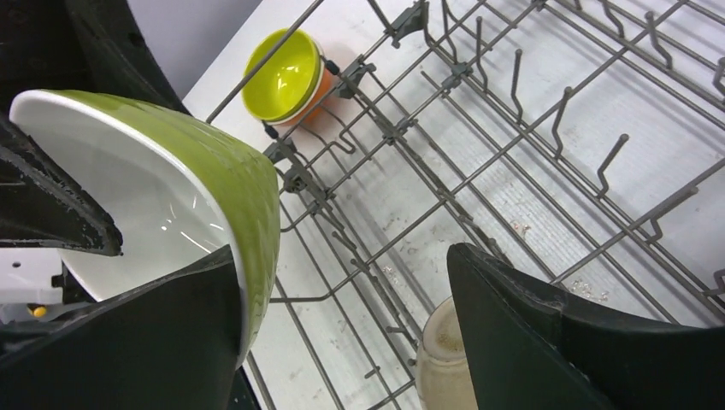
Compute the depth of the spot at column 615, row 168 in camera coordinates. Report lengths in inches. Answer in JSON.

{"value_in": 12.2}

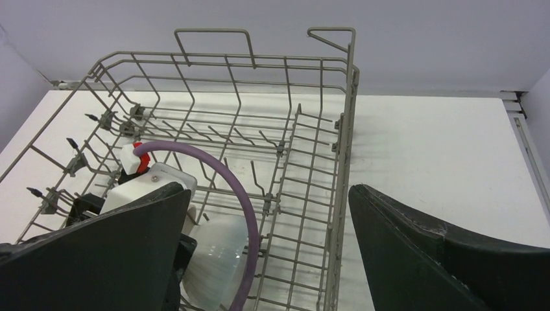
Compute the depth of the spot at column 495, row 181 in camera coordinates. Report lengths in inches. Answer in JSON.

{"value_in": 18.5}

